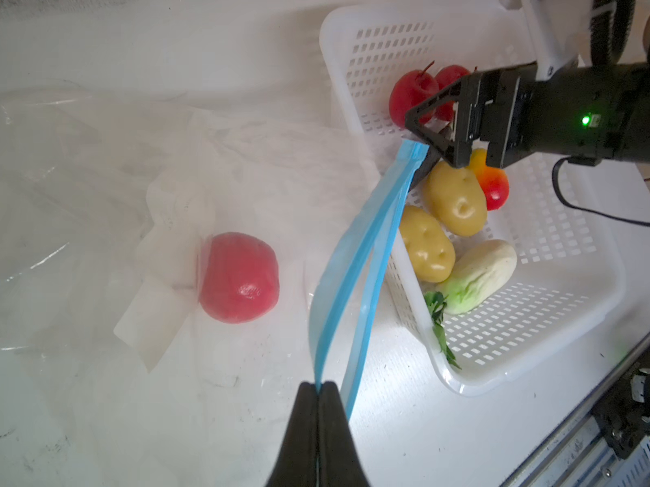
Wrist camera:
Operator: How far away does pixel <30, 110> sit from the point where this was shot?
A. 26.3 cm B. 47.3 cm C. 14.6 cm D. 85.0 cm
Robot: A.
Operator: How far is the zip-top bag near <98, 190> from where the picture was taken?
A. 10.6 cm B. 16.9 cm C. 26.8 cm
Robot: C.
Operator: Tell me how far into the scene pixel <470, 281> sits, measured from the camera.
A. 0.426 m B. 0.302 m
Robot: B.
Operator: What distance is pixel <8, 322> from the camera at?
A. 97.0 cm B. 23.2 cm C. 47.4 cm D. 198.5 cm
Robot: B.
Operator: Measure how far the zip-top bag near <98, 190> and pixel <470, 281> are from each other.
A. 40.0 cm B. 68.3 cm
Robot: A.
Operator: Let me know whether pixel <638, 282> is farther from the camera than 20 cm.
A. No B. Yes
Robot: B.
